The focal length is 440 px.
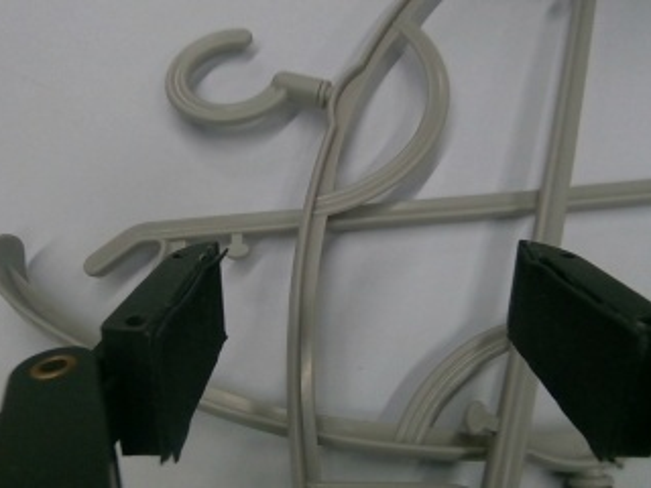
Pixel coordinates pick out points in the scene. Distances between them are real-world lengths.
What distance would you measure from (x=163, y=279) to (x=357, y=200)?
0.109 m

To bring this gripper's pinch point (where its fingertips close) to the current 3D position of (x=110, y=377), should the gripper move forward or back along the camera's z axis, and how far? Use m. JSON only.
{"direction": "back", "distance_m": 0.045}

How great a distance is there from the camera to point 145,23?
0.792ft

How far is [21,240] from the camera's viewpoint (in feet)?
0.619

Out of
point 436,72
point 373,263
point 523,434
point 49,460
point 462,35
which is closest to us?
point 49,460

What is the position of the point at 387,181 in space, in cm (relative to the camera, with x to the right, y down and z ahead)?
(2.6, -2.6, 18.4)

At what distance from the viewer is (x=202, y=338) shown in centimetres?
8.6

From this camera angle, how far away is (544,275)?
89 millimetres

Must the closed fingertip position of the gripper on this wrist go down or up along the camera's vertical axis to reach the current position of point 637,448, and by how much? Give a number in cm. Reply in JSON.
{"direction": "down", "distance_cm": 2.6}

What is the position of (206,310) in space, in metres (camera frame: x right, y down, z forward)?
(-0.024, 0.013, 0.089)

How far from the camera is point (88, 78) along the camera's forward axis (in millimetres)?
226

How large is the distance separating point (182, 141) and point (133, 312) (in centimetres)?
15.4

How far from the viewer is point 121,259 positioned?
0.578 feet

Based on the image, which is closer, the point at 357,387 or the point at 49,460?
the point at 49,460

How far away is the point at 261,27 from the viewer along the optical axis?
9.41 inches

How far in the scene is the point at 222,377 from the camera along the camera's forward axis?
0.542ft

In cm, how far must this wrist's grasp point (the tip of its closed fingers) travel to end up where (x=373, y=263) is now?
7.0

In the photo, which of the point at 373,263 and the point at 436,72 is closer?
the point at 373,263

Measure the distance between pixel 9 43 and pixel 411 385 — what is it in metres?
0.271

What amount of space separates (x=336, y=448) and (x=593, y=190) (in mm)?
153

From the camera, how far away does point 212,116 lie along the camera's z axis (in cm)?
20.2

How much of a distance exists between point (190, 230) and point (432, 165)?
110 millimetres

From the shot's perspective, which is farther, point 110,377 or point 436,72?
point 436,72

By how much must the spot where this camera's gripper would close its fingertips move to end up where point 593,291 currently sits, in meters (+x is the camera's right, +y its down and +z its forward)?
(0.039, 0.001, -0.035)

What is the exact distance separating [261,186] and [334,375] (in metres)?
0.088

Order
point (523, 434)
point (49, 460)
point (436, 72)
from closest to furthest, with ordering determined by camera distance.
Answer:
point (49, 460), point (523, 434), point (436, 72)

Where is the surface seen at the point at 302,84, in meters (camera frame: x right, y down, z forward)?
(-0.011, -0.073, 0.202)
